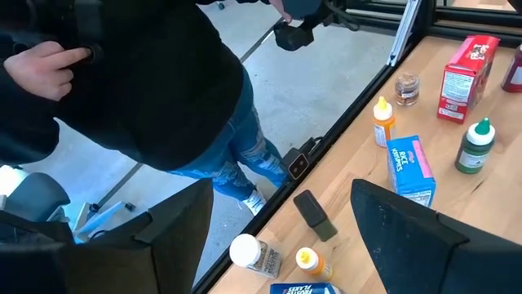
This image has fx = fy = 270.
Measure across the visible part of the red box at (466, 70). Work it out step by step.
Physical size ≈ 13.6 cm
Opposite edges: (452, 120), (477, 35)
Size in the image = √((477 - 452)² + (120 - 35)²) = 89 px
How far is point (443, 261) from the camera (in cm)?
6.0
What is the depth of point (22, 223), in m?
0.507
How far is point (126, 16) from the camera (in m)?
0.420
